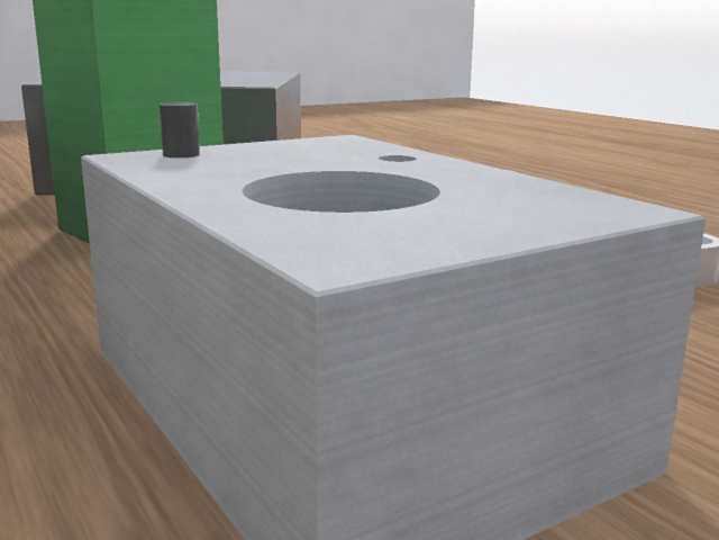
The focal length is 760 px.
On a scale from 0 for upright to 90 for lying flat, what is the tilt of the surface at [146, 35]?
0°.

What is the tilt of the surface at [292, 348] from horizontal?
90°.

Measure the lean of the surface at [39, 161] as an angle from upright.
0°.

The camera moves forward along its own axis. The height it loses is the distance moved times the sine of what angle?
18°.

